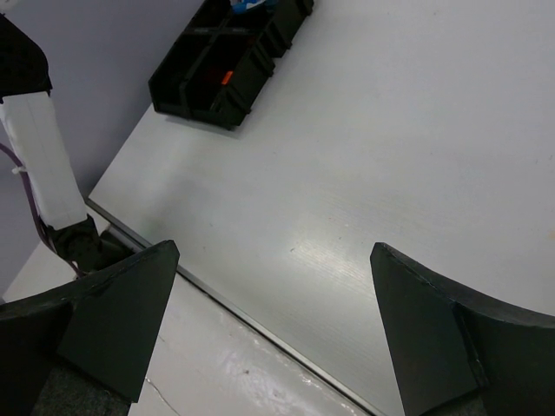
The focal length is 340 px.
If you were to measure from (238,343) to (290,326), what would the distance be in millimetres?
78

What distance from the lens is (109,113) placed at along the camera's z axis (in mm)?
813

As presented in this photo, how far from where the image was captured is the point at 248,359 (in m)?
0.44

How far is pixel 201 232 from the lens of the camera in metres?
0.58

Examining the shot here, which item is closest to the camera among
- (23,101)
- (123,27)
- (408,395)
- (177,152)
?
(408,395)

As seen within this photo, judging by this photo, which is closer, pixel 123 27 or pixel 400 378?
pixel 400 378

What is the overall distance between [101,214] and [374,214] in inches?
22.88

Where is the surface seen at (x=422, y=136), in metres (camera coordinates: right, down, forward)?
(0.197, -0.097, 0.456)

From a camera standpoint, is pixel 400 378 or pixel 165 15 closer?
pixel 400 378

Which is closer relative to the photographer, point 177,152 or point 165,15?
point 177,152

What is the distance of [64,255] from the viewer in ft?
1.70

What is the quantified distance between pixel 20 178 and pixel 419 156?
782 mm

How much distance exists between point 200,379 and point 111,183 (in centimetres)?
50.0

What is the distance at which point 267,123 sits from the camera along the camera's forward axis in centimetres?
60.9

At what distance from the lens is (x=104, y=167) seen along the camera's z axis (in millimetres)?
842

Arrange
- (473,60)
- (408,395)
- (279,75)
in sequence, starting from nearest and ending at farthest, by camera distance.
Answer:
(408,395) → (473,60) → (279,75)

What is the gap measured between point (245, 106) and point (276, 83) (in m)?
0.08

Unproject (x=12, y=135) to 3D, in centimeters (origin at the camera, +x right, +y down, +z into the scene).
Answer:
(-33.4, -9.2, 43.2)

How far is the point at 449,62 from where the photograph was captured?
0.48 meters

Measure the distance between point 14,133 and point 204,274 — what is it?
1.024 ft

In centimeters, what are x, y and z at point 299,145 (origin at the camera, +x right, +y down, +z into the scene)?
(3.5, -10.2, 55.3)

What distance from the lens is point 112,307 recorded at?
97 mm

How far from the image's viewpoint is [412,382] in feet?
0.33
